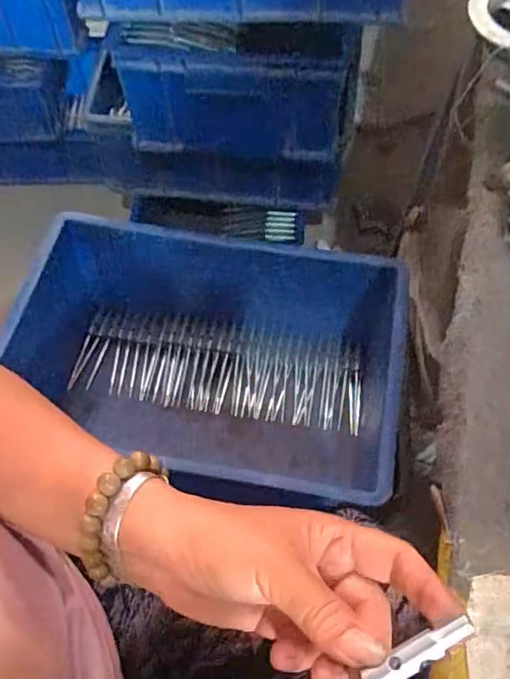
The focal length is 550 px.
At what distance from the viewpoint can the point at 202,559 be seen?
25.2 centimetres

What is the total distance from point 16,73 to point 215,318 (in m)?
0.577

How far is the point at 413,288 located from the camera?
0.830 metres

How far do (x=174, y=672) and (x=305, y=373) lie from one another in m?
0.390

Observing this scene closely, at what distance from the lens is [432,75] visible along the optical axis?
1159 millimetres

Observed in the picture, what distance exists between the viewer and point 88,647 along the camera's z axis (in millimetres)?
336

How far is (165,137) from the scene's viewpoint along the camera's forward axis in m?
0.826

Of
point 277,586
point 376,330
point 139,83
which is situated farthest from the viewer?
point 139,83

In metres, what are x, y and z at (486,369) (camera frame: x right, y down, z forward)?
(0.147, 0.023, 0.352)

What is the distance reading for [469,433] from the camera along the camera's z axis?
32.9 centimetres

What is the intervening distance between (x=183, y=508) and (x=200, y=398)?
1.314ft

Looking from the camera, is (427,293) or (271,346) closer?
(271,346)

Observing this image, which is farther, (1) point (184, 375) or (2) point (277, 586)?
(1) point (184, 375)

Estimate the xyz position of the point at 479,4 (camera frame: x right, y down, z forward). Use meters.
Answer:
(0.154, -0.218, 0.435)

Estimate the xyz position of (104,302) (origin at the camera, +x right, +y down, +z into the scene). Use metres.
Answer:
(-0.186, -0.036, 0.708)

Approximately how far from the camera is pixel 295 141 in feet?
2.714

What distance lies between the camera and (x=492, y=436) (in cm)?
33.0

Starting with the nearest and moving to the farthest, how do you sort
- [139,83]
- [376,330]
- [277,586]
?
[277,586] < [376,330] < [139,83]

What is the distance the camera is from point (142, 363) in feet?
2.348

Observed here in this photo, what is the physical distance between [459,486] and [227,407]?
15.37 inches

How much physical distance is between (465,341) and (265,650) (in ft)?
0.871

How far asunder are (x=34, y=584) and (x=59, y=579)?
28 mm
